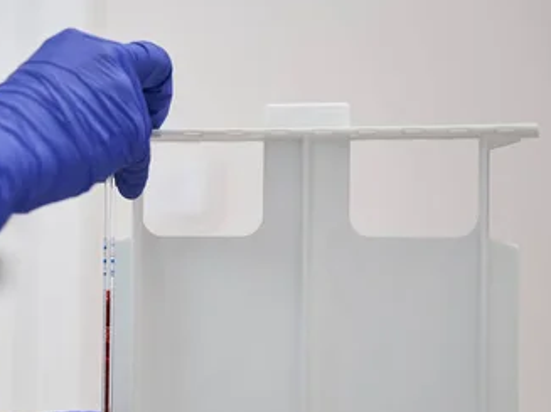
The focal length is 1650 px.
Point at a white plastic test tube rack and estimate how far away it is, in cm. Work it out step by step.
Position in the image: (315, 357)
Edges: (113, 404), (514, 310)
Span in the image = sqrt((514 - 113)^2 + (404 - 310)^2) = 412 px
Actual span: about 22.6 cm
Distance = focal length * actual span / span in the image = 1650 * 22.6 / 412 = 90.5 cm
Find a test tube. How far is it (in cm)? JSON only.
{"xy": [106, 338], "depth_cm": 92.5}
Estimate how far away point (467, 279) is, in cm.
89.1
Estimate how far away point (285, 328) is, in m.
0.912
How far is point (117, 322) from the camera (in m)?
0.921
